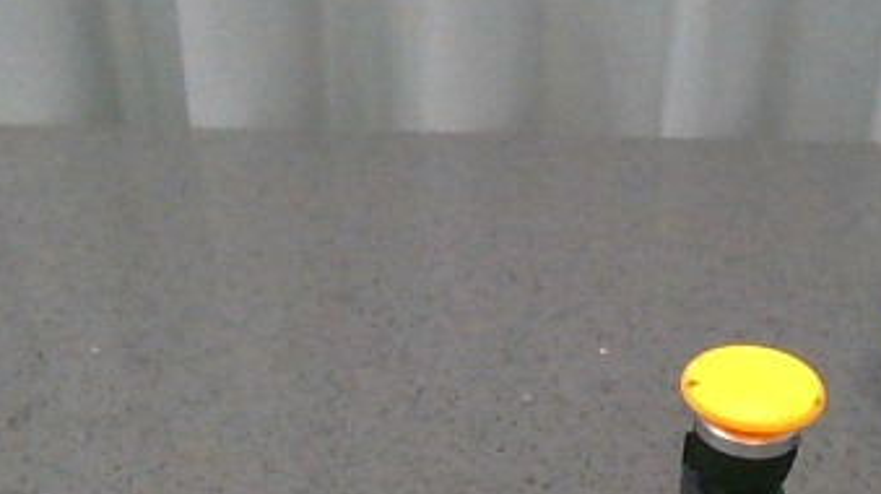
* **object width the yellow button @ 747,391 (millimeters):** 38
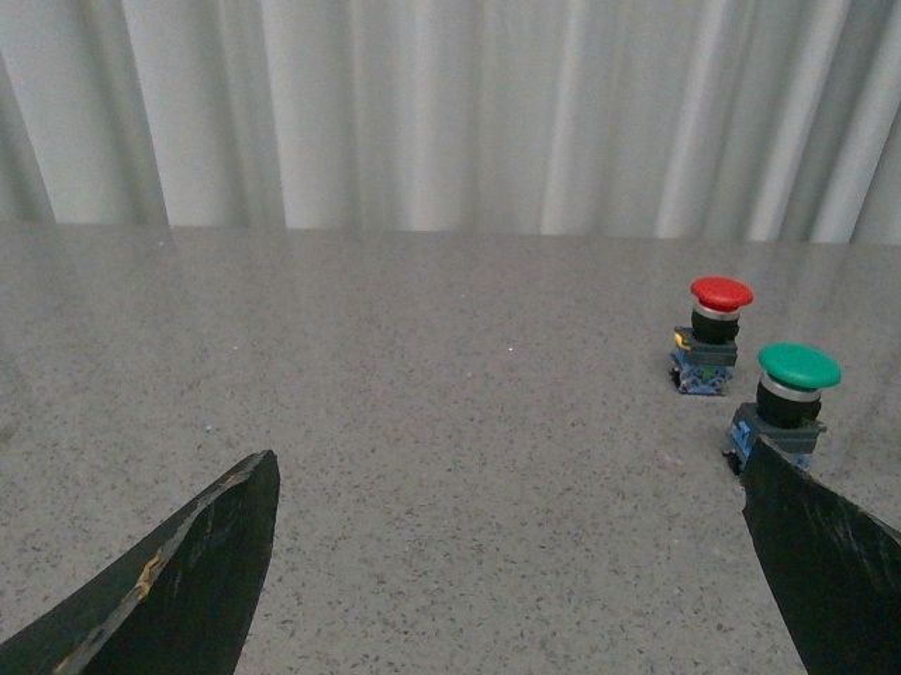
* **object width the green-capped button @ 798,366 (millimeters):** 36
